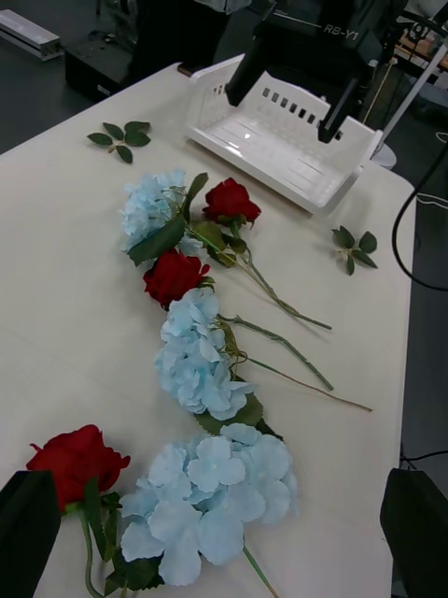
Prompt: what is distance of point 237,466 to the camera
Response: About 30.8 cm.

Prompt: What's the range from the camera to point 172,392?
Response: Roughly 40.2 cm.

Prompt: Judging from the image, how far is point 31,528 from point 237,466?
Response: Roughly 24.1 cm in a straight line.

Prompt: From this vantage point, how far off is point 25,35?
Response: I'd estimate 209.4 cm.

